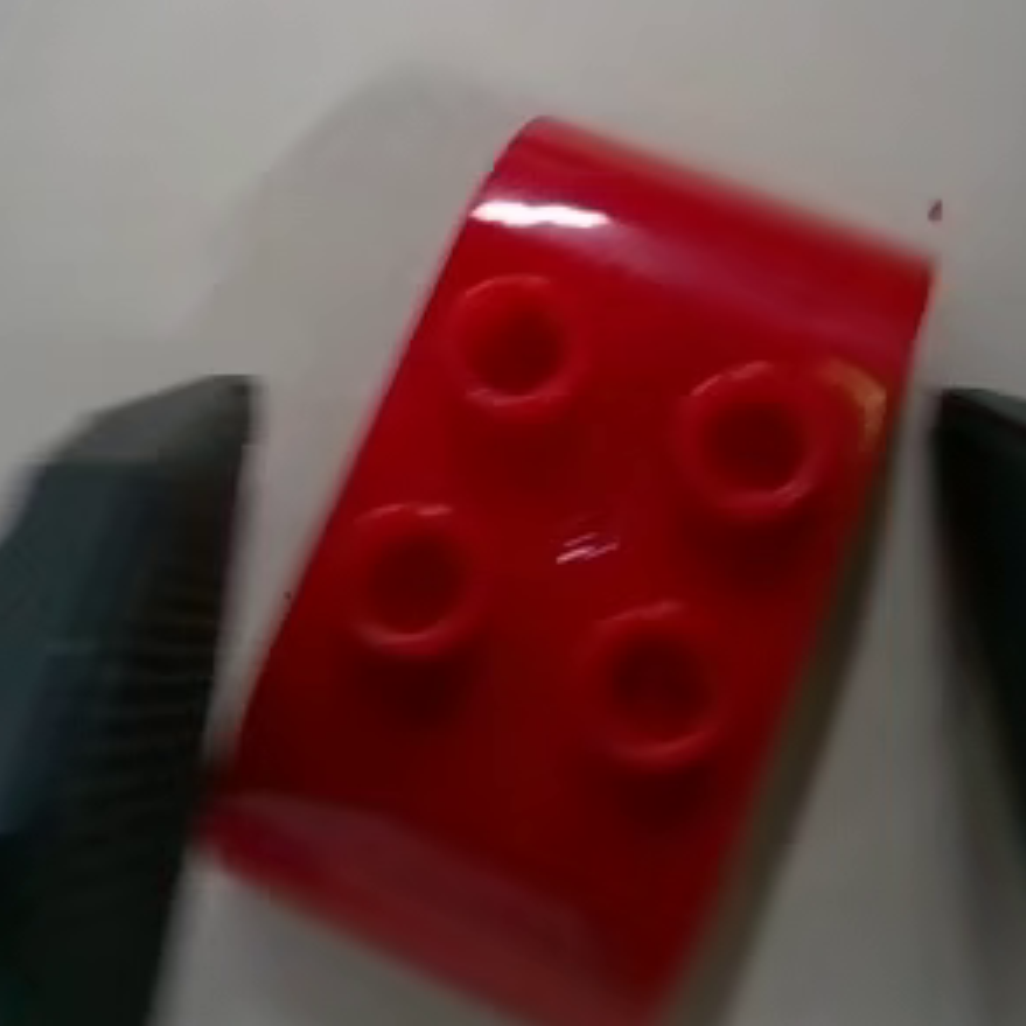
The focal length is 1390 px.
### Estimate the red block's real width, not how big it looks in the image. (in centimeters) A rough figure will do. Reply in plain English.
It measures about 3 cm.

